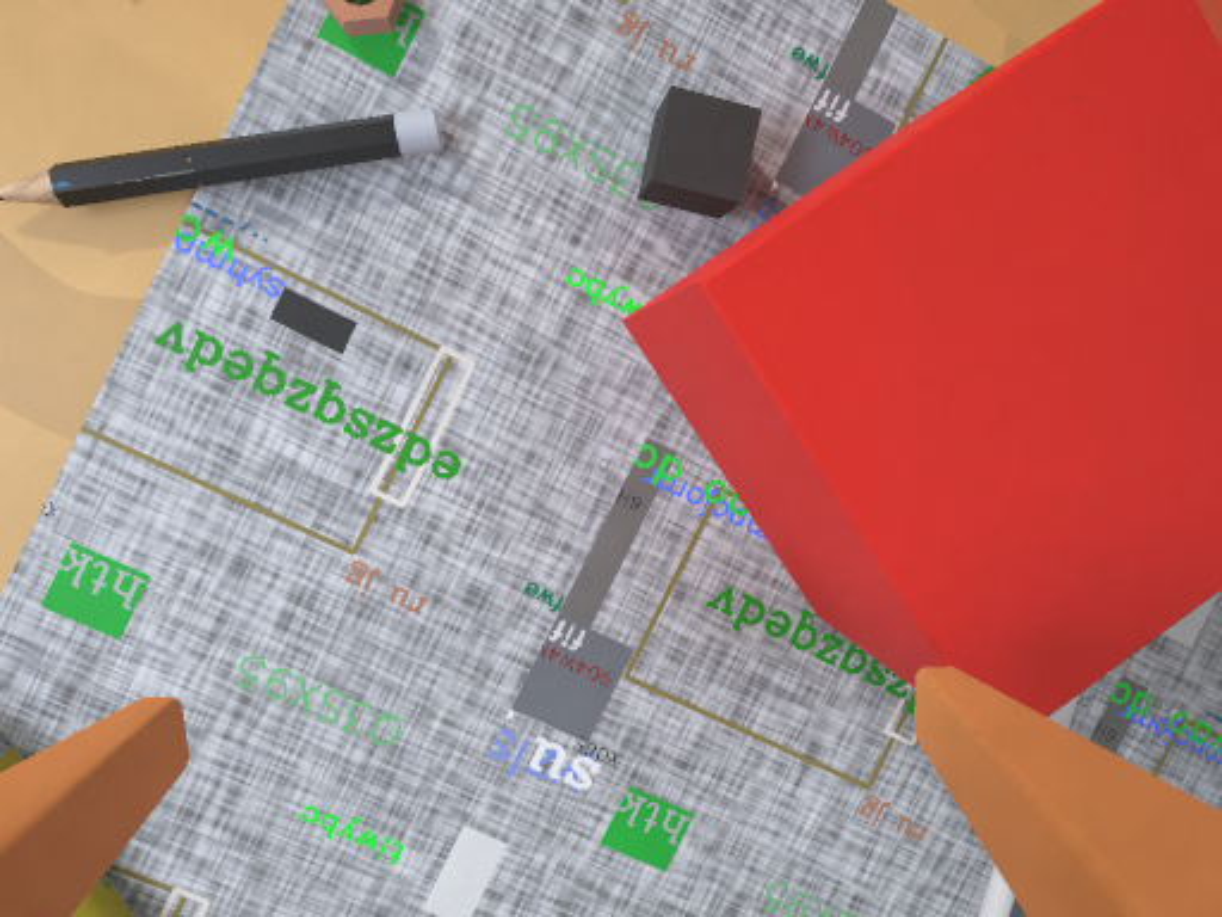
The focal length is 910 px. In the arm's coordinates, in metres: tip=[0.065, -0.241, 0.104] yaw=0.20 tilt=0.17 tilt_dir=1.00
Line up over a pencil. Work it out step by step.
Pencil: pixel (230, 161)
Going straight down, the gripper lands at: (526, 556)
Offset right in the image: about -0.067 m
Offset up in the image: about 0.103 m
Image right, in the arm's axes = (cos(yaw), sin(yaw)) = (cos(0.20), sin(0.20)) = (0.980, 0.199)
Image up, in the arm's axes = (-sin(yaw), cos(yaw)) = (-0.199, 0.980)
Move = offset right * image right + offset up * image up = -0.067 * (0.980, 0.199) + 0.103 * (-0.199, 0.980) = (-0.086, 0.088) m
Target = tip + move = (0.065, -0.241) + (-0.086, 0.088) = (-0.021, -0.153) m
Length of the move = sqrt((-0.086)^2 + 0.088^2) = 0.123 m
Lined up before the move (within 0.02 m)? 0.123 >= 0.02, so no
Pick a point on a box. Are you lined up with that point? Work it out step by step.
Box: pixel (989, 364)
Going straight down, the gripper lands at: (526, 556)
Offset right in the image: about 0.080 m
Offset up in the image: about 0.047 m
Image right, in the arm's axes = (cos(yaw), sin(yaw)) = (cos(0.20), sin(0.20)) = (0.980, 0.199)
Image up, in the arm's axes = (-sin(yaw), cos(yaw)) = (-0.199, 0.980)
Move = offset right * image right + offset up * image up = 0.080 * (0.980, 0.199) + 0.047 * (-0.199, 0.980) = (0.069, 0.062) m
Target = tip + move = (0.065, -0.241) + (0.069, 0.062) = (0.134, -0.179) m
Length of the move = sqrt(0.069^2 + 0.062^2) = 0.093 m
Lined up (within 0.02 m)? 0.093 >= 0.02, so no
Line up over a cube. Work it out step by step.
Cube: pixel (700, 154)
Going straight down, the gripper lands at: (526, 556)
Offset right in the image: about 0.047 m
Offset up in the image: about 0.102 m
Image right, in the arm's axes = (cos(yaw), sin(yaw)) = (cos(0.20), sin(0.20)) = (0.980, 0.199)
Image up, in the arm's axes = (-sin(yaw), cos(yaw)) = (-0.199, 0.980)
Move = offset right * image right + offset up * image up = 0.047 * (0.980, 0.199) + 0.102 * (-0.199, 0.980) = (0.026, 0.109) m
Target = tip + move = (0.065, -0.241) + (0.026, 0.109) = (0.091, -0.132) m
Length of the move = sqrt(0.026^2 + 0.109^2) = 0.112 m
Lined up before the move (within 0.02 m)? 0.112 >= 0.02, so no
